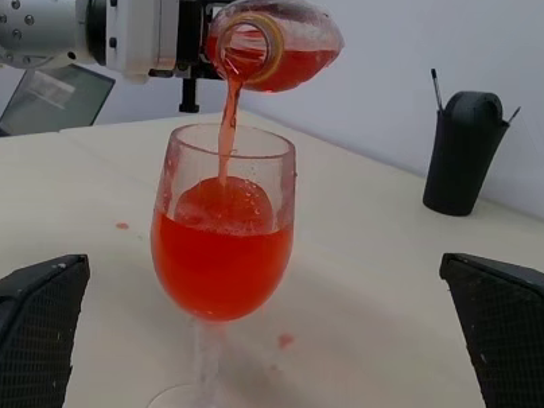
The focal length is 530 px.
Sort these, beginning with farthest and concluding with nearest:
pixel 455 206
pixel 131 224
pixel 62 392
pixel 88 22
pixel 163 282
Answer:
pixel 455 206 → pixel 131 224 → pixel 88 22 → pixel 163 282 → pixel 62 392

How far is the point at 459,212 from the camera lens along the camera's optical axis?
682 millimetres

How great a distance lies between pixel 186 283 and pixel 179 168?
5.2 cm

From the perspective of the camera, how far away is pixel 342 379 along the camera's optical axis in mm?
366

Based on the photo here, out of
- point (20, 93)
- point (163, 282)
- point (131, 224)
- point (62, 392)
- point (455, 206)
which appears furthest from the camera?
point (20, 93)

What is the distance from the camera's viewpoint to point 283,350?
383 millimetres

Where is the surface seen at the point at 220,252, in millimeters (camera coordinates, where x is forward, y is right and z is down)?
(230, -23, 21)

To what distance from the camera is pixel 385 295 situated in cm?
48.0

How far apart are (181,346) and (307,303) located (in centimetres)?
12.3

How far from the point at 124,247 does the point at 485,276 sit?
42.5 cm

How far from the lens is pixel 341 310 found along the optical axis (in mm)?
446

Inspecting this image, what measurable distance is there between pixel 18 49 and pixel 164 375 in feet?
0.75

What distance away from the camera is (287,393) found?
344mm

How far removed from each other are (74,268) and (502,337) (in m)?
0.07

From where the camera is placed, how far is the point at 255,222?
0.762 ft

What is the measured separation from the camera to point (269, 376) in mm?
356

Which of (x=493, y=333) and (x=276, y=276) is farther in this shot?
(x=276, y=276)

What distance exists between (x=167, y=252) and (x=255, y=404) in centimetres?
14.3

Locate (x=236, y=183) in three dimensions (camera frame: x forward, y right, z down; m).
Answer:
(0.224, -0.015, -0.008)

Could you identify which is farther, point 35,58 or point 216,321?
point 35,58

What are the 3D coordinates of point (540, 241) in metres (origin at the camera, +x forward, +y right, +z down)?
(0.650, 0.308, 0.044)

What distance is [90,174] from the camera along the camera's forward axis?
2.091 ft
